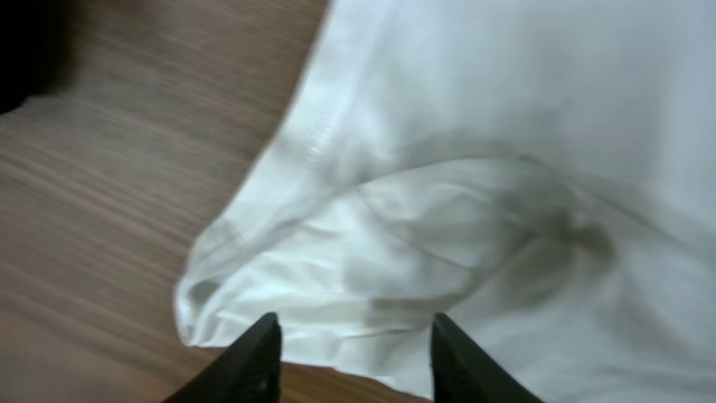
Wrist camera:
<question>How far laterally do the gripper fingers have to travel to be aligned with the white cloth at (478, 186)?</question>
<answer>Around 4.7 centimeters to the right.</answer>
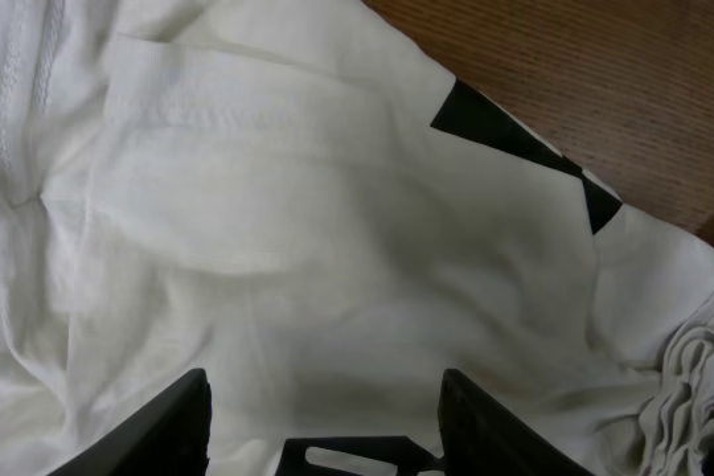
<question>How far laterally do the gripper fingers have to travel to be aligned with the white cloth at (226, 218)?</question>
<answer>Around 3.3 centimeters to the left.</answer>
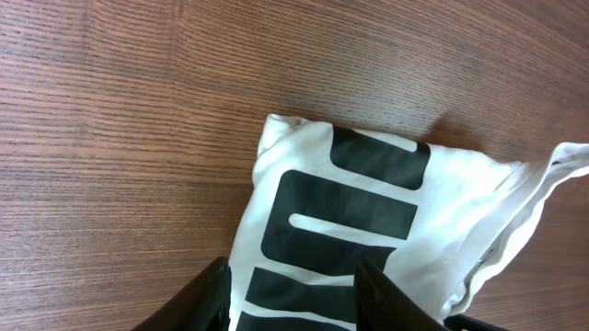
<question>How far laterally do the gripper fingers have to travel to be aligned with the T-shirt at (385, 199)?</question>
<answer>Around 5.2 centimeters to the right.</answer>
